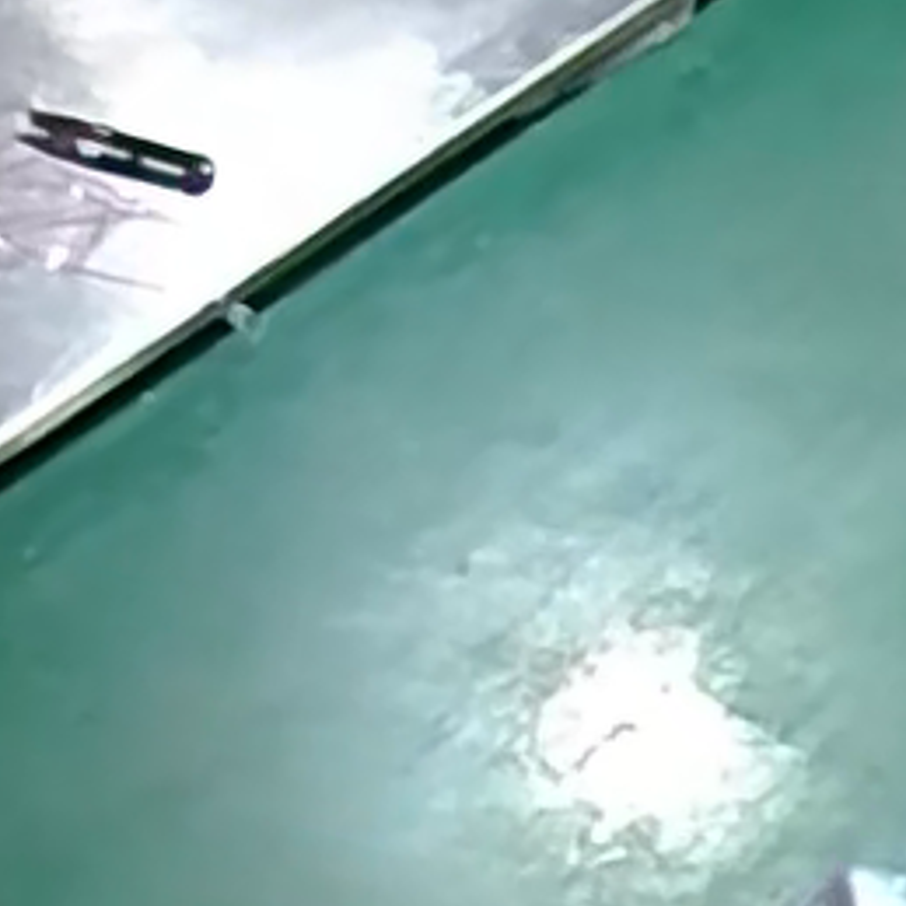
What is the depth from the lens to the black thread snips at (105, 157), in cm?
96.0
